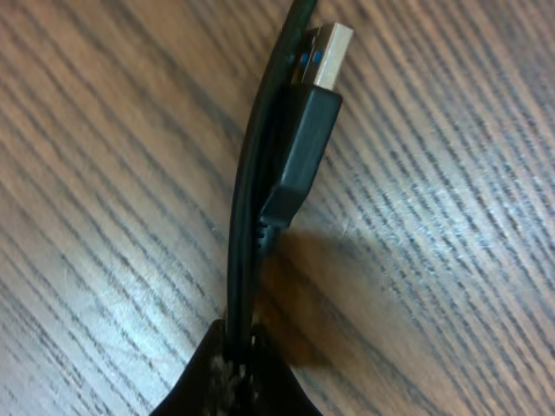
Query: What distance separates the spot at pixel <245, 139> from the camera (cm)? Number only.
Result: 8.0
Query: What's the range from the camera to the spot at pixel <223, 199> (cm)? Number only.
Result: 9.1
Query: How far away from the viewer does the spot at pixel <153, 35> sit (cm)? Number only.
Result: 8.5
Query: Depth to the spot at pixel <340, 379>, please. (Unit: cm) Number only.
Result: 9.8
